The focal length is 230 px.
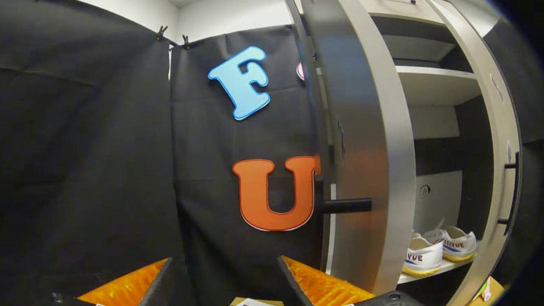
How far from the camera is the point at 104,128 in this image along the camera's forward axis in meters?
0.575

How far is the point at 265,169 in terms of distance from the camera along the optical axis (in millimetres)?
941

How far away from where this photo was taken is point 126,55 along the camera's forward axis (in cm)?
66.1

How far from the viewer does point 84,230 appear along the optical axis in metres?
0.446

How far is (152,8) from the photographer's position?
127.3cm

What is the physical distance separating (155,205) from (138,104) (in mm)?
464

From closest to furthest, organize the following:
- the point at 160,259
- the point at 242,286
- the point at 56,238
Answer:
1. the point at 56,238
2. the point at 160,259
3. the point at 242,286

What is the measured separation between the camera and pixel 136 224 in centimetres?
65.4

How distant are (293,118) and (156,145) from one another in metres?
0.597

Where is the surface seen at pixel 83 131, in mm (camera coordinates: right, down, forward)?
(-575, -89, 497)

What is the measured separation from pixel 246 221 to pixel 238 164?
28.9 cm

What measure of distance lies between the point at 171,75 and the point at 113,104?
0.433 m

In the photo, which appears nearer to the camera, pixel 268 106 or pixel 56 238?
pixel 56 238

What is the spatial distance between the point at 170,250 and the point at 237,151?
1.914ft

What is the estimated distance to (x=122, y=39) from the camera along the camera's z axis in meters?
0.625

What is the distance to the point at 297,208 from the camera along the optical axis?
0.911 m

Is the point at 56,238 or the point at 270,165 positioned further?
the point at 270,165

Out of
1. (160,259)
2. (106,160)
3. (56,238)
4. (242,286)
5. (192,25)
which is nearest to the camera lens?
(56,238)

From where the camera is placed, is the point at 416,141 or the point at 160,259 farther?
the point at 160,259

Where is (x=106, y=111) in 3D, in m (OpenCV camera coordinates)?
(-0.553, -0.176, 0.589)

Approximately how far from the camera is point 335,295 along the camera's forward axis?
8.8 centimetres

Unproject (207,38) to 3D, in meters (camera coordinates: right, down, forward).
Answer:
(-0.311, -0.709, 1.007)

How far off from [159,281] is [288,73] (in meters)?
1.005
